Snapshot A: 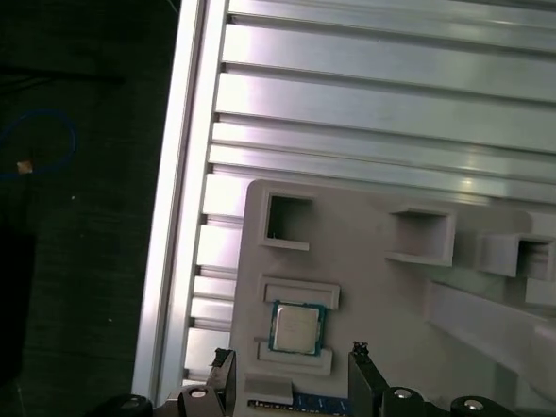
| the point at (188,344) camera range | 28 cm |
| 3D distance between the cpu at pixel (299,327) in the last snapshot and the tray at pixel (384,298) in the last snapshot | 7 cm |
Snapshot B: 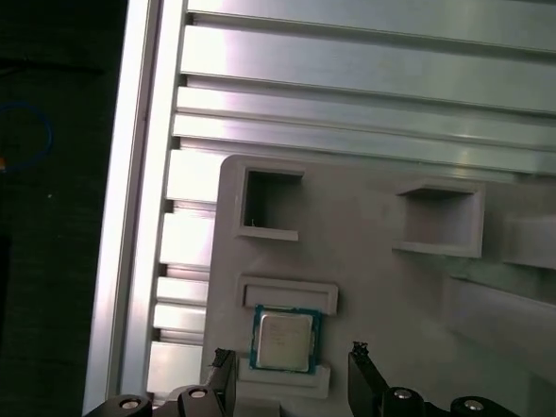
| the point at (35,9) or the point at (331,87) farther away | The point at (35,9) |
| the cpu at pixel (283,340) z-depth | 21 cm |
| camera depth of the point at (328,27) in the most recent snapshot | 24 cm |
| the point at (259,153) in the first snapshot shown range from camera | 29 cm |
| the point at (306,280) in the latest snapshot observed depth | 22 cm |
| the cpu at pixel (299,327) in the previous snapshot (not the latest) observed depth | 26 cm |
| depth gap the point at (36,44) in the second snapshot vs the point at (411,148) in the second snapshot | 84 cm |
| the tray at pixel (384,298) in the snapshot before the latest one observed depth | 28 cm |
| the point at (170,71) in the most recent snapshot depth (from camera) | 24 cm |
